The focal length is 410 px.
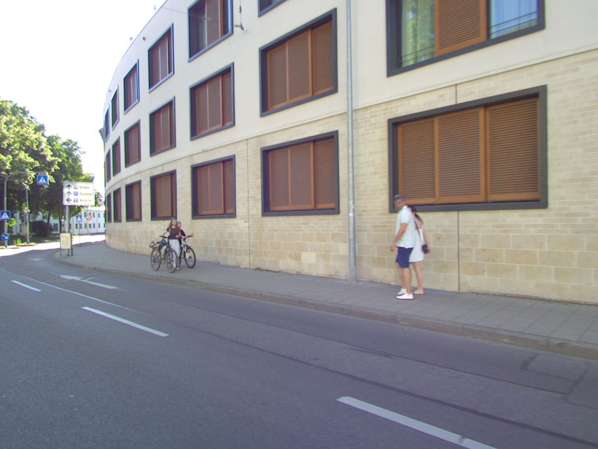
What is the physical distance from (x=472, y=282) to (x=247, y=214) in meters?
7.05

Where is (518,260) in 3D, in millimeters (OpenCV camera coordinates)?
(3922, 619, 7845)

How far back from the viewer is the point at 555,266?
7.44m

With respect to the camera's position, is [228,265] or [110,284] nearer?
[110,284]

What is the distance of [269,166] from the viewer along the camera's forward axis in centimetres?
1251

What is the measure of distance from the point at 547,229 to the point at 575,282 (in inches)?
36.9

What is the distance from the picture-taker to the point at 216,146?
47.1 feet

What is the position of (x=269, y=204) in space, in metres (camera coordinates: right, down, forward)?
(-0.94, -0.61, 12.55)

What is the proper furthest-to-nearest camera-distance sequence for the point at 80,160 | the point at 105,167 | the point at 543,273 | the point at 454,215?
the point at 80,160 → the point at 105,167 → the point at 454,215 → the point at 543,273

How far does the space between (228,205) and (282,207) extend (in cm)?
286

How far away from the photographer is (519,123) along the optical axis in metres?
7.99

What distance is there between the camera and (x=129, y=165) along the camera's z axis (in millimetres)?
22481

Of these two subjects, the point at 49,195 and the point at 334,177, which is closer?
the point at 334,177

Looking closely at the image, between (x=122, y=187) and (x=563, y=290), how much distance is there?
22.0 metres

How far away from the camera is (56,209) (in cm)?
7166

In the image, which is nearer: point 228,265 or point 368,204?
point 368,204

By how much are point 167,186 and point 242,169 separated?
20.1 ft

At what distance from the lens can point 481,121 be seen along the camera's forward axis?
838 cm

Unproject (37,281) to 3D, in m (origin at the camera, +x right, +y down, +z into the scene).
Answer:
(-8.21, 1.74, 12.15)

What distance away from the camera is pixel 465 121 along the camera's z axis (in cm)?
856

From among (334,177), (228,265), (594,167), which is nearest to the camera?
(594,167)

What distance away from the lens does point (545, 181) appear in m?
7.75

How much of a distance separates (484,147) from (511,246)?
6.20 ft
